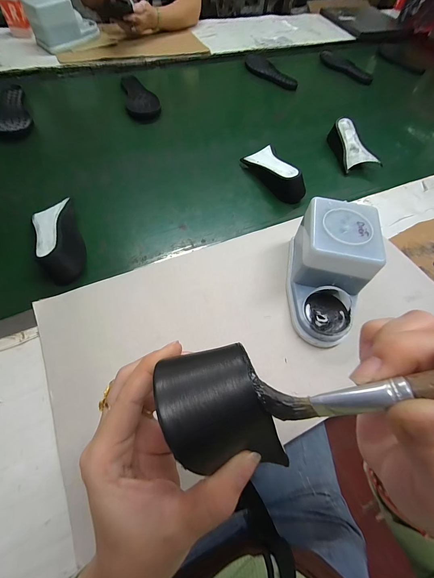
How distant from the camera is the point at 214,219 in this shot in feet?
1.67

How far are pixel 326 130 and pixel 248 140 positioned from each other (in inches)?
8.73

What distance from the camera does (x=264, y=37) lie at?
988mm

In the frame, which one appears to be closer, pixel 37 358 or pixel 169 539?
pixel 169 539

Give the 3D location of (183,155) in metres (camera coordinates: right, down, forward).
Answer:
(-0.079, -0.319, 0.621)

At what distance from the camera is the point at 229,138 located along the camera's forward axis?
66.8 centimetres

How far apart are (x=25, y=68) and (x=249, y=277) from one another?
0.90m

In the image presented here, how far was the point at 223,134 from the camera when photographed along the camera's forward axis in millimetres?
678

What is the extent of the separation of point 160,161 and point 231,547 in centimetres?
70.4

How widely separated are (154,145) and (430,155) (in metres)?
1.32

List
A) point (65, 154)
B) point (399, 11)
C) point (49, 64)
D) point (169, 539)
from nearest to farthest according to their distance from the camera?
point (169, 539), point (65, 154), point (49, 64), point (399, 11)

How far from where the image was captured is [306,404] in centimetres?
11.2

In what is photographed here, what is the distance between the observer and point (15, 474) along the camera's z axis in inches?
10.97

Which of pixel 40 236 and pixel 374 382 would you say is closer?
pixel 374 382

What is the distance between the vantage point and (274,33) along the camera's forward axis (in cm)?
101.3

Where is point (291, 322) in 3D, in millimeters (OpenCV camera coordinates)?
(110, 50, 383)

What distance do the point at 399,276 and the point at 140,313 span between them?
420 millimetres

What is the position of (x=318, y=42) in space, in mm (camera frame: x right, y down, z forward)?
(394, -955, 1005)

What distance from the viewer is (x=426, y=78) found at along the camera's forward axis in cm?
106.0

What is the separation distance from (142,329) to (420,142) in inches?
61.67

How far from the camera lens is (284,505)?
382 mm

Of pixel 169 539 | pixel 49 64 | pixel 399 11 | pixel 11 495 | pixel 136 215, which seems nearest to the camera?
pixel 169 539

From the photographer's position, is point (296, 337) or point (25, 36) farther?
point (25, 36)
